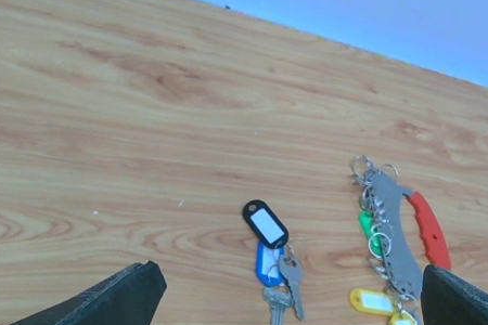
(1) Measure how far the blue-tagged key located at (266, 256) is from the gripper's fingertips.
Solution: 22.0 cm
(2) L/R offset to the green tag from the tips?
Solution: right 7.5 cm
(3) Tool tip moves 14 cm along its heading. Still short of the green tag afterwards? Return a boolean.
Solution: true
